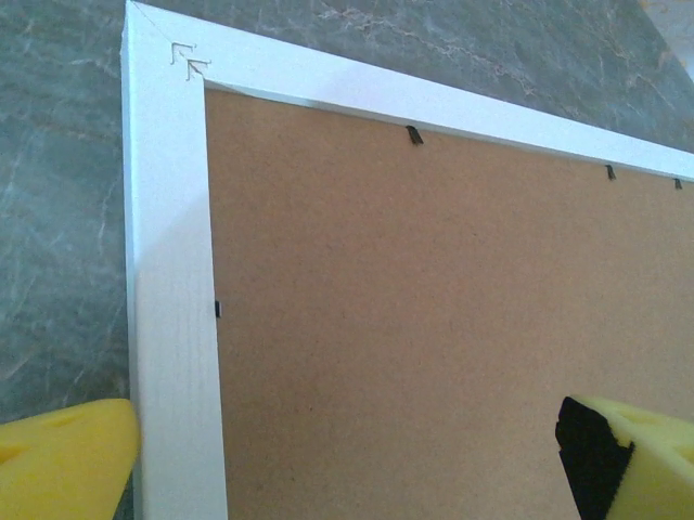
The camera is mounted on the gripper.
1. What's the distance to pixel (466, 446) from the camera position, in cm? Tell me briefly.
The distance from the camera to pixel (466, 446) is 15.6 cm.
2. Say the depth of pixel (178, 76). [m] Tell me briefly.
Pixel (178, 76) has a depth from the camera of 0.120 m.
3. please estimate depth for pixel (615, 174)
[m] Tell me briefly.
In camera coordinates, pixel (615, 174) has a depth of 0.250 m.
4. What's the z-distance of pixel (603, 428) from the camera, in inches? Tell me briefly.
The estimated depth of pixel (603, 428) from the camera is 3.0 in.
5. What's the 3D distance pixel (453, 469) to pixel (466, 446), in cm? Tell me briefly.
Pixel (466, 446) lies at a distance from pixel (453, 469) of about 1.0 cm.
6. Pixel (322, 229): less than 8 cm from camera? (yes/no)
No.
